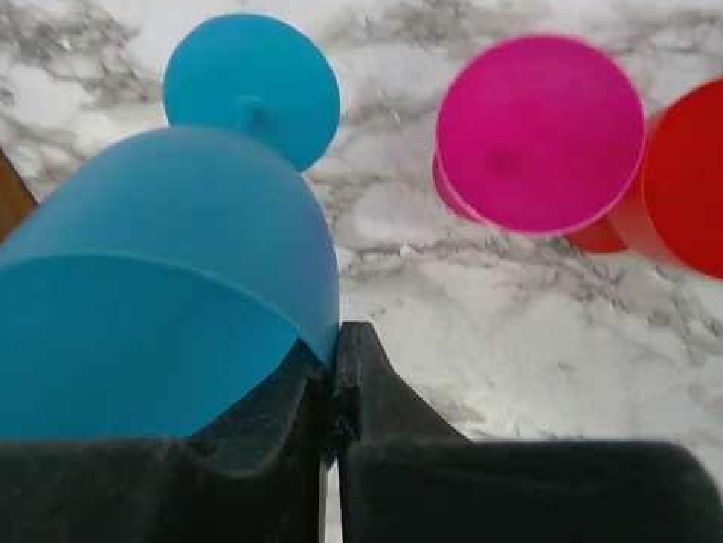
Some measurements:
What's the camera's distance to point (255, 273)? 11.3cm
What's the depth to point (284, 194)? 15.1cm
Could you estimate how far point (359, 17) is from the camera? 40.1cm
